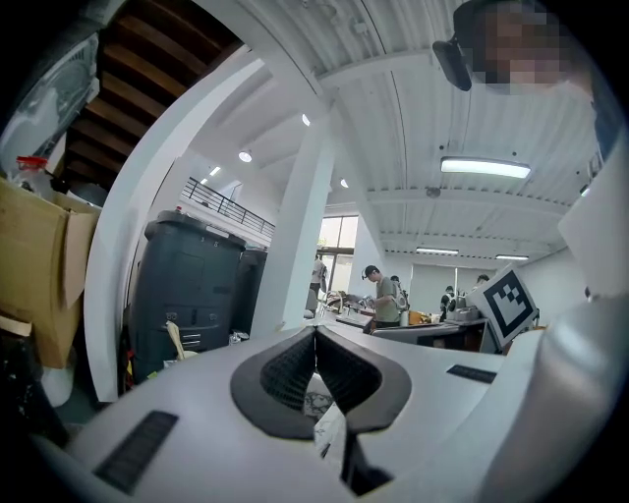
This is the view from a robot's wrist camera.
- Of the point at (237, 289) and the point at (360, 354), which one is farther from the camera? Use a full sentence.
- Checking the point at (360, 354) against the point at (237, 289), the farther from the camera turns out to be the point at (237, 289).
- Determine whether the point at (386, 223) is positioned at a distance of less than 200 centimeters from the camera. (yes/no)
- no
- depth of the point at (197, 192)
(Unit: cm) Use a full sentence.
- The distance between the camera and the point at (197, 192) comes out to 419 centimeters.
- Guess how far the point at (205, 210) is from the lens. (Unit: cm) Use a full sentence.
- The estimated depth of the point at (205, 210) from the camera is 457 centimeters.
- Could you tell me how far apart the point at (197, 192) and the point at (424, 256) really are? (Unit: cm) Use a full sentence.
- distance from the point at (197, 192) to the point at (424, 256) is roughly 852 centimeters
